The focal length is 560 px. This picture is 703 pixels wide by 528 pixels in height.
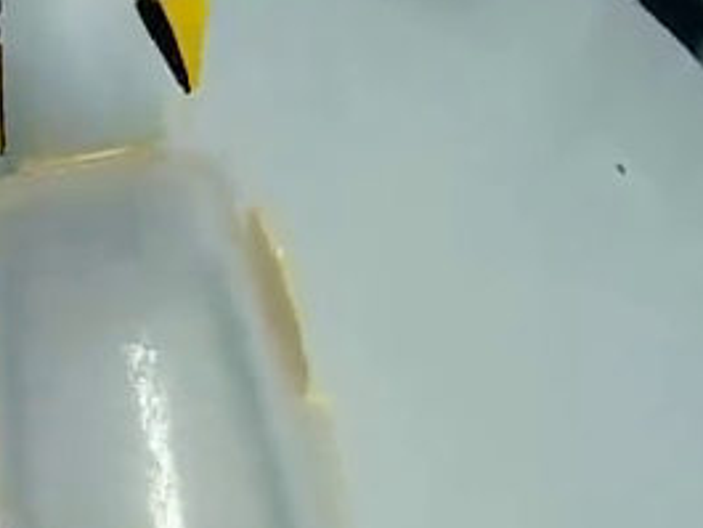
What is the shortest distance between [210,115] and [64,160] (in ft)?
0.320

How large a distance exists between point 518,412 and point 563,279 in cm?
10.8

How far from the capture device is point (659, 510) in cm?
27.0

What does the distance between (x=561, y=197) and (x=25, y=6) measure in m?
0.453

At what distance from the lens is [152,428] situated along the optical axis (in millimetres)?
215

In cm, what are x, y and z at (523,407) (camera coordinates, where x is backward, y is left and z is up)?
(-27.9, -9.3, -7.0)

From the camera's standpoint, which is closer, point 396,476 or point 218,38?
point 396,476

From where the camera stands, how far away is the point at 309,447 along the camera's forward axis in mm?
232

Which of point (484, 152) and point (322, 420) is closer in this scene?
point (322, 420)

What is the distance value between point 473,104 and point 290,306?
0.260m

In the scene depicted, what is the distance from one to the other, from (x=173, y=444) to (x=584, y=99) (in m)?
0.505

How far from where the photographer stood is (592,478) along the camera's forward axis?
0.268 meters

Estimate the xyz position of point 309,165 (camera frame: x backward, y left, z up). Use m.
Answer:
(-0.336, 0.024, 0.059)

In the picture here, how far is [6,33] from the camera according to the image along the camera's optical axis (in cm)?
35.6

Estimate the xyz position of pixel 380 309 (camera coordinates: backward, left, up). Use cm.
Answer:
(-28.7, -1.5, -2.3)

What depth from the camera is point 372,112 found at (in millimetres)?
388

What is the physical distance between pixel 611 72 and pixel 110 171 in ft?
1.914

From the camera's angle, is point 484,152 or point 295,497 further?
point 484,152

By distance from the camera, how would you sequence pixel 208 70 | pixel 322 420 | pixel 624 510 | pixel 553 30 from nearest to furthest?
pixel 322 420 < pixel 624 510 < pixel 208 70 < pixel 553 30

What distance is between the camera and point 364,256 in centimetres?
30.5

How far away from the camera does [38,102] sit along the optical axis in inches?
12.32

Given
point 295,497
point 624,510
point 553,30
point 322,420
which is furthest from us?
point 553,30

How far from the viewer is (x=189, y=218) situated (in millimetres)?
286
